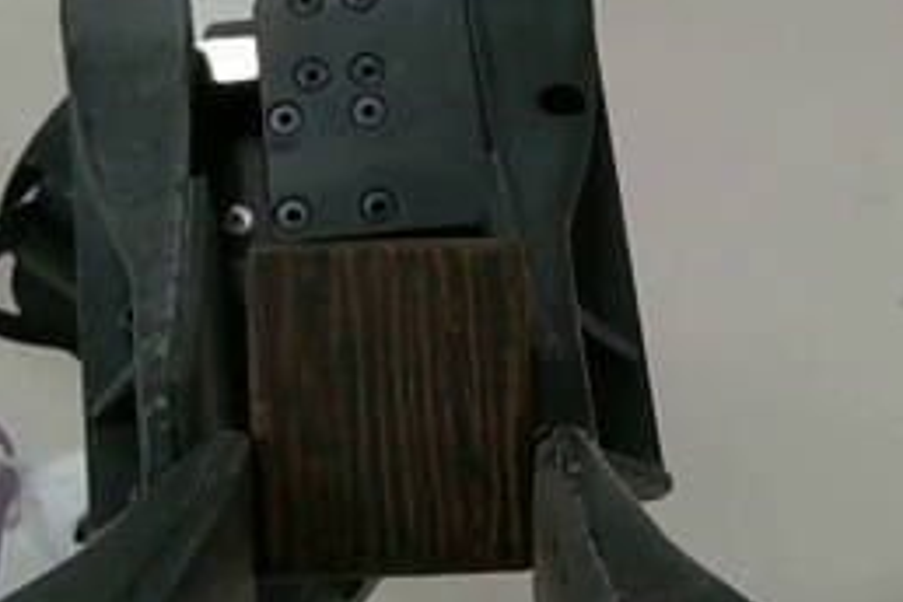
Width of the dark brown block please. Roughly is fine.
Answer: 3 centimetres
How far away does the dark brown block sit from the point where this was shot? Roughly is fine.
Answer: 15 centimetres
